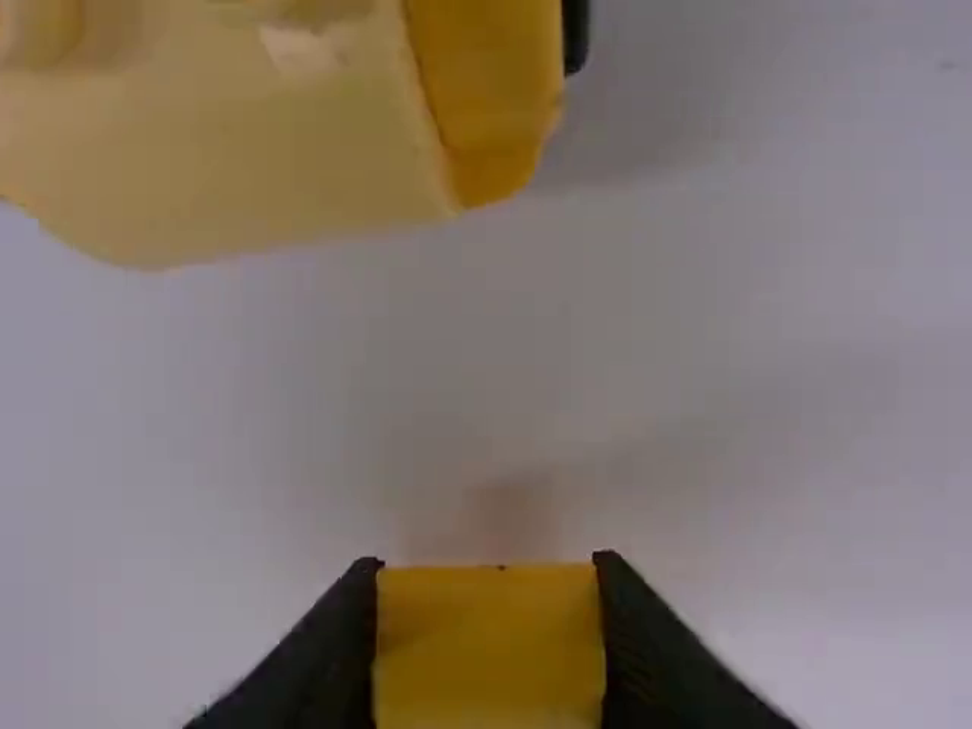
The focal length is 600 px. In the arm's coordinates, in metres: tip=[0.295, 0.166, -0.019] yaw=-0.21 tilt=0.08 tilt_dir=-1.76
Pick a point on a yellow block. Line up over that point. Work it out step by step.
Yellow block: at (489, 669)
Where the gripper would land: (492, 589)
Error right in the image ≈ 0.000 m
Error up in the image ≈ 0.005 m, after correcting for the viewing angle (in raw pixels, the point is below the landing spot)
Image right, in the arm's axes = (cos(yaw), sin(yaw)) = (cos(-0.21), sin(-0.21)) = (0.978, -0.208)
Image up, in the arm's axes = (-sin(yaw), cos(yaw)) = (0.208, 0.978)
Move = error right · image right + error up · image up = 0.000 · (0.978, -0.208) + 0.005 · (0.208, 0.978) = (0.001, 0.005) m
New position = tip + move = (0.295, 0.166) + (0.001, 0.005) = (0.296, 0.171) m
Length of the move = √(0.001² + 0.005²) = 0.005 m
Lined up before moving (within 0.02 m)? 0.005 < 0.02, so yes
